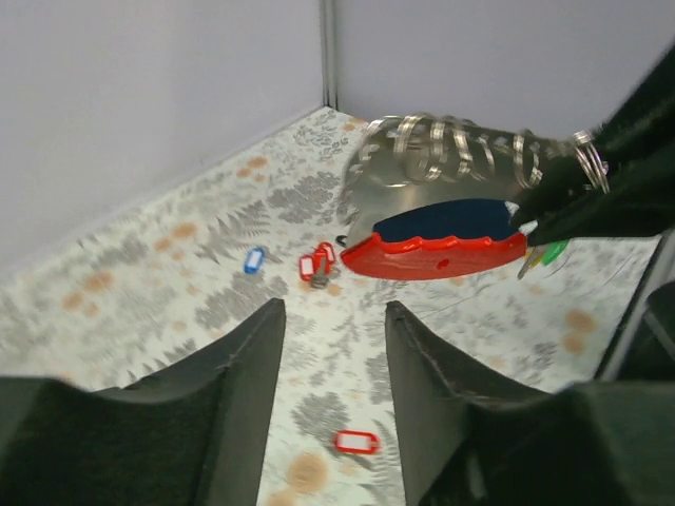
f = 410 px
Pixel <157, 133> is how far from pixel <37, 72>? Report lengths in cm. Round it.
19 centimeters
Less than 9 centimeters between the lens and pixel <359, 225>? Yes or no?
no
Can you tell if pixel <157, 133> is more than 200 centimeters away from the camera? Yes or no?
no
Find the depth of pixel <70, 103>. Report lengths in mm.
579 millimeters
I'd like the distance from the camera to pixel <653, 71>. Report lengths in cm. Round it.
18 centimeters
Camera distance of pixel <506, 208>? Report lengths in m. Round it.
0.20 meters
